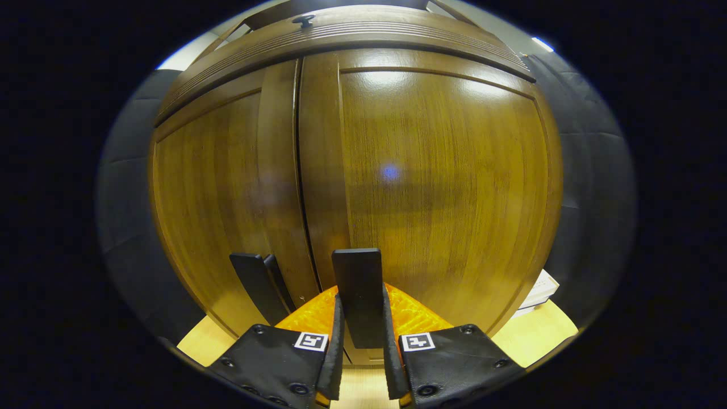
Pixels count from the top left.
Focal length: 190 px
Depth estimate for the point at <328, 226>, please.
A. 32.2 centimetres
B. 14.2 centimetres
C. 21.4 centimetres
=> B. 14.2 centimetres
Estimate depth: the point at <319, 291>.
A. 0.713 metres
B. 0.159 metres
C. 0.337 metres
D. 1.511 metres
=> B. 0.159 metres
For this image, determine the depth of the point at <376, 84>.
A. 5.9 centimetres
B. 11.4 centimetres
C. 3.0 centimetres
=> B. 11.4 centimetres
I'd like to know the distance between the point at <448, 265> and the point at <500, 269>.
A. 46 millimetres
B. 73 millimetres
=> B. 73 millimetres
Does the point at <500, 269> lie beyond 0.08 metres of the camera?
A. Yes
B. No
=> A. Yes
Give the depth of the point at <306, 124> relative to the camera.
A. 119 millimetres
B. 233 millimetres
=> A. 119 millimetres
